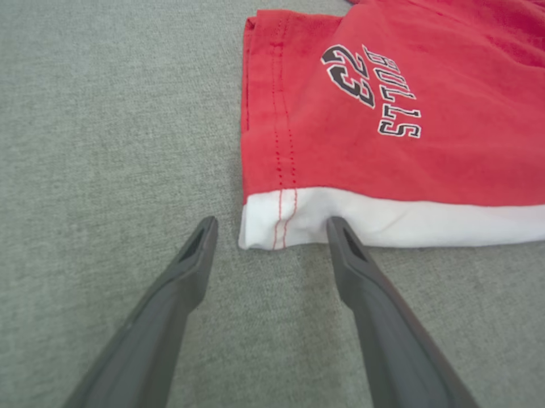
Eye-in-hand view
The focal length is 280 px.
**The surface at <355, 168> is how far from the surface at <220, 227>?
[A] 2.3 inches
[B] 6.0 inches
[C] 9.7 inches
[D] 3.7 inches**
[A]

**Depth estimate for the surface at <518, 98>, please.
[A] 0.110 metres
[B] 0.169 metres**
[B]

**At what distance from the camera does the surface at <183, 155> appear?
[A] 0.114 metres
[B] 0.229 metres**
[A]

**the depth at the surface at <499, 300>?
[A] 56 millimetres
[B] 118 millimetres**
[B]

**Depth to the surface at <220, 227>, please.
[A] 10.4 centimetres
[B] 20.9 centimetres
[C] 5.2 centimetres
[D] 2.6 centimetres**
[A]

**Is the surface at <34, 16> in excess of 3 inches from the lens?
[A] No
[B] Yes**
[B]

